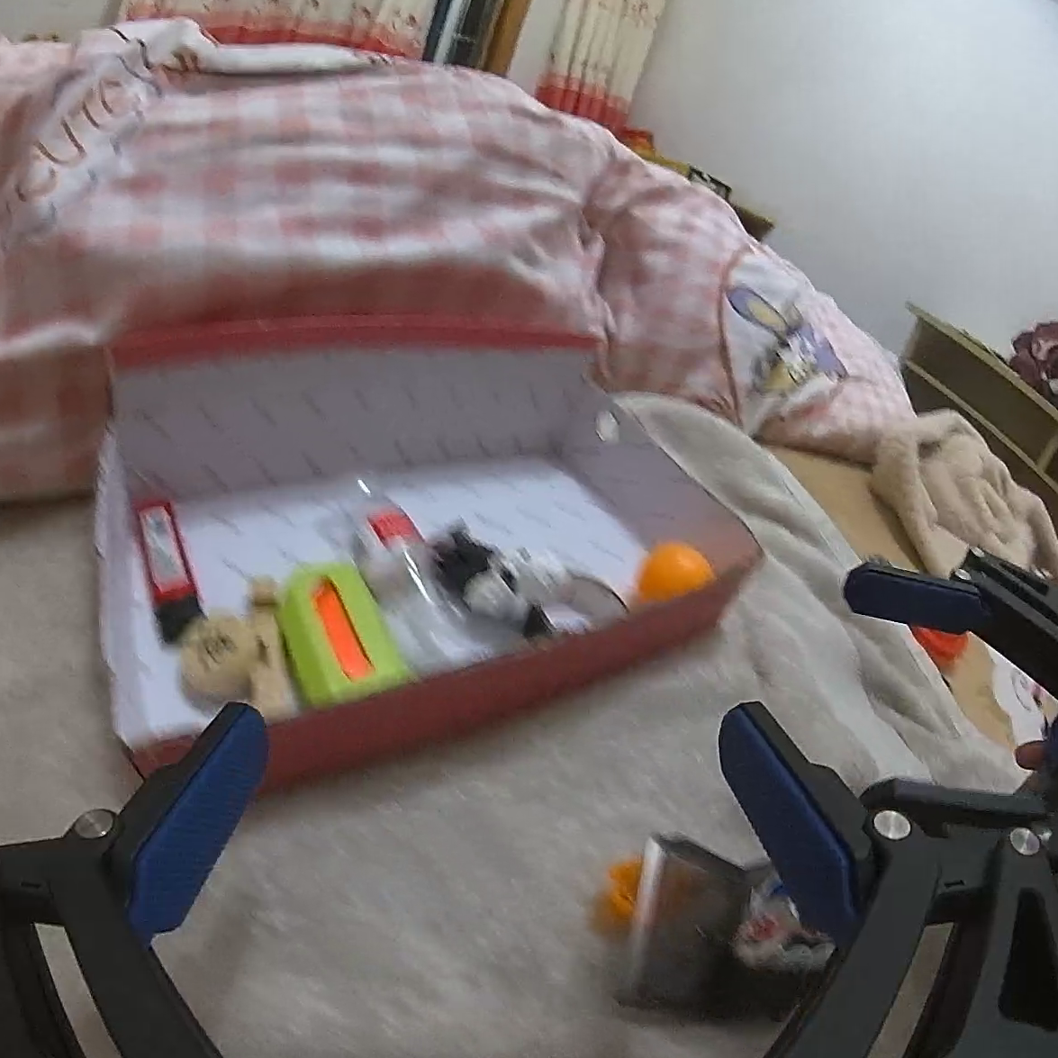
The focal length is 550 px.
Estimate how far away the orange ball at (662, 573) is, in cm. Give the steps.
Actual span ≈ 3.7 cm
Endpoints: (635, 583), (706, 558)
Span in the image = sqrt((706 - 635)^2 + (583 - 558)^2) = 75 px
Depth = focal length * actual span / span in the image = 550 * 3.7 / 75 = 27.1 cm
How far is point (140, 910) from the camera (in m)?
0.051
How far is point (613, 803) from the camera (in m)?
0.188
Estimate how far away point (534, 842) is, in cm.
16.9
